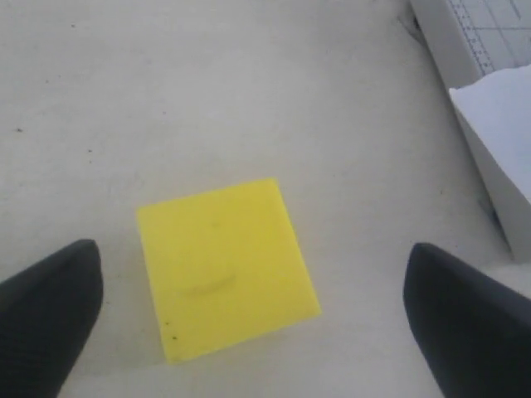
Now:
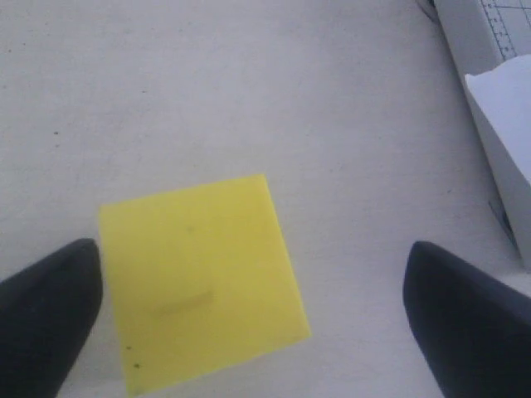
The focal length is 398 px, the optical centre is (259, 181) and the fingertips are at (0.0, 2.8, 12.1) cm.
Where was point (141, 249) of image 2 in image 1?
[173, 242]
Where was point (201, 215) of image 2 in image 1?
[221, 214]
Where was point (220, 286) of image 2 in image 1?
[240, 271]
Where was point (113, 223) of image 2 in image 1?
[149, 221]
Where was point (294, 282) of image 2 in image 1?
[304, 266]
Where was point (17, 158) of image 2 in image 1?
[56, 173]
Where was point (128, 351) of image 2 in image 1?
[167, 326]
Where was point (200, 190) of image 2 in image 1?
[220, 192]
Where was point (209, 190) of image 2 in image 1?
[228, 192]
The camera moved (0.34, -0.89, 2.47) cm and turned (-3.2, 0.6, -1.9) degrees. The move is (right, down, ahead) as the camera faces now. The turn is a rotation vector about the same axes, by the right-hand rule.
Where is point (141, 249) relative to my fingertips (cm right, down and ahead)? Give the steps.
In image 1: (173, 242)
Lens distortion: small
With the camera's turn undone = (173, 242) rotated by (3.2, -0.6, 1.9) degrees = (168, 217)
Parallax in y = 217 - 249 = -32 px
Pixels from centre = 217 - 181 = 36 px
Depth = (focal length * move down - pixels from centre * move ahead) / parallax = (398 * (-0.89) - 36 * 2.47) / (-32) = (-354.22 - 88.92) / (-32) = -443.14 / (-32) = 13.8 cm
Right of the camera = (x - centre x) * depth / focal length = (141 - 259) * 13.8 / 398 = -4.1 cm
Down from the camera = (y - centre y) * depth / focal length = (249 - 181) * 13.8 / 398 = 2.4 cm
Offset = (right, down, depth) - fingertips = (-4.1, 2.4, 13.8) - (0.0, 2.8, 12.1) = (-4.1, -0.4, 1.7) cm
Between the fingers? no
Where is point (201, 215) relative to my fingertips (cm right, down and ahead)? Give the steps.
In image 1: (221, 214)
Lens distortion: small
With the camera's turn undone = (221, 214) rotated by (3.2, -0.6, 1.9) degrees = (216, 190)
Parallax in y = 190 - 215 = -25 px
Pixels from centre = 190 - 181 = 9 px
Depth = (focal length * move down - pixels from centre * move ahead) / parallax = (398 * (-0.89) - 9 * 2.47) / (-25) = (-354.22 - 22.23) / (-25) = -376.45 / (-25) = 15.1 cm
Right of the camera = (x - centre x) * depth / focal length = (201 - 259) * 15.1 / 398 = -2.2 cm
Down from the camera = (y - centre y) * depth / focal length = (215 - 181) * 15.1 / 398 = 1.3 cm
Offset = (right, down, depth) - fingertips = (-2.2, 1.3, 15.1) - (0.0, 2.8, 12.1) = (-2.2, -1.5, 3.0) cm
Between the fingers? no
